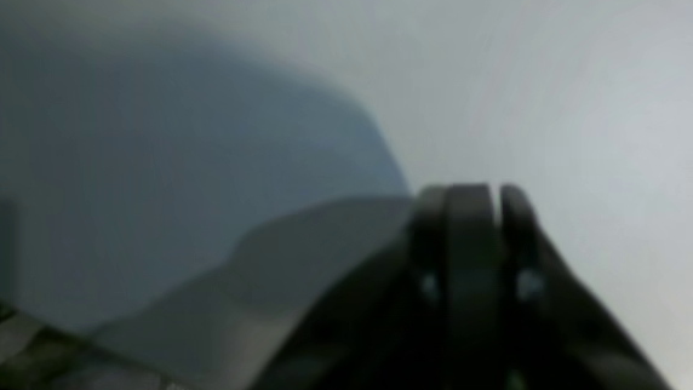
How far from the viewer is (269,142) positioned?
134mm

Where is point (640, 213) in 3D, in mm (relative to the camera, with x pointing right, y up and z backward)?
(60, -3, -128)

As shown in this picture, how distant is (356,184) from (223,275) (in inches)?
1.24

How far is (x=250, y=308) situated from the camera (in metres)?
0.13

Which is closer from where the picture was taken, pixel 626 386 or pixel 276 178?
pixel 626 386

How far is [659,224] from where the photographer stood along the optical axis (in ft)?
0.42

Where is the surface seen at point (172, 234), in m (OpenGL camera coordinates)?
(-0.033, -0.008, -0.135)

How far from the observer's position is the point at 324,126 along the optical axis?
13.4 centimetres

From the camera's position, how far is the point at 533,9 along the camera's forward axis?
132mm

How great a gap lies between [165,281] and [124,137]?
28 millimetres

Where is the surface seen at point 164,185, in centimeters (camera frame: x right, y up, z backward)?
(-3.4, 0.1, -13.6)

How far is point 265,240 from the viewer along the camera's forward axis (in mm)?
134

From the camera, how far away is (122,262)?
13.5cm

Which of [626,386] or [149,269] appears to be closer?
[626,386]

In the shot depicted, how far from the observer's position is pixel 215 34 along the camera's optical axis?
0.446 feet

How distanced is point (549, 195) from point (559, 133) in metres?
0.01

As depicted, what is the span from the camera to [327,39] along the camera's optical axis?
134mm

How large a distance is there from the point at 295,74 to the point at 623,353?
85mm

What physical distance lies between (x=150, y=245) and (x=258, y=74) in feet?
0.13

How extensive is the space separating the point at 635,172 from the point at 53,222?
0.375ft

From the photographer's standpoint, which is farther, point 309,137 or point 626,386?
point 309,137
